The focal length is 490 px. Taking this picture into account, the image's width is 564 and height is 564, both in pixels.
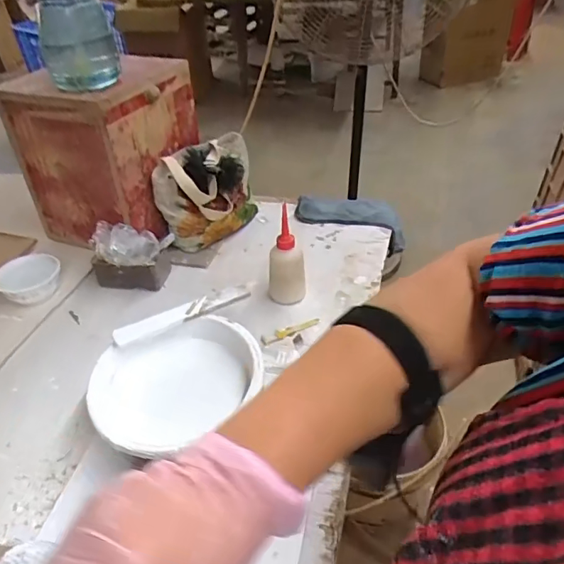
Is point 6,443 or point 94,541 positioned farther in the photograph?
point 6,443

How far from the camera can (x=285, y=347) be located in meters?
0.765

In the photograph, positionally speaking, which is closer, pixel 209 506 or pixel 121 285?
pixel 209 506

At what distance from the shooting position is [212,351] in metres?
0.678

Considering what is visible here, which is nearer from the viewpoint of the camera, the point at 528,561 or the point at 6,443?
the point at 528,561

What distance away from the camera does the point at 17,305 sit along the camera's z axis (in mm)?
840

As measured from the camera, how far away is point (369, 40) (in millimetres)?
1475

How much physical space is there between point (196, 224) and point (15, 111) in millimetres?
361

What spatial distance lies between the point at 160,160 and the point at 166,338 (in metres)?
0.384

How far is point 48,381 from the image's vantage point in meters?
0.722

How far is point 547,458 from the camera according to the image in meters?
0.203

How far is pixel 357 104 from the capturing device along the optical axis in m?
1.501

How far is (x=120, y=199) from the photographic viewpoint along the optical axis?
85.3cm

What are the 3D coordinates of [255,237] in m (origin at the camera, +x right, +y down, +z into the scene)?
(-0.056, -0.091, 1.014)

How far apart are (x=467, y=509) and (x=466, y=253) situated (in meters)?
0.163

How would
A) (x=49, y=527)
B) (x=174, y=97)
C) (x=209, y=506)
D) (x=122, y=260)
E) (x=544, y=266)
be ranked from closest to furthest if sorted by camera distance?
(x=209, y=506)
(x=544, y=266)
(x=49, y=527)
(x=122, y=260)
(x=174, y=97)

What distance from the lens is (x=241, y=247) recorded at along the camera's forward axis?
3.274ft

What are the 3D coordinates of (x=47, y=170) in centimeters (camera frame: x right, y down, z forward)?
(-43.3, -20.5, 89.7)

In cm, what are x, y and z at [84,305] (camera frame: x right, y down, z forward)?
(-34.9, 4.2, 85.1)

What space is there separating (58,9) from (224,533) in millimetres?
821

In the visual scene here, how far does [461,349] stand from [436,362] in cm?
1.7

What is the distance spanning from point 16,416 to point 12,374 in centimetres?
8.6

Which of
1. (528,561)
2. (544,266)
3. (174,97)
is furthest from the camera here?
(174,97)
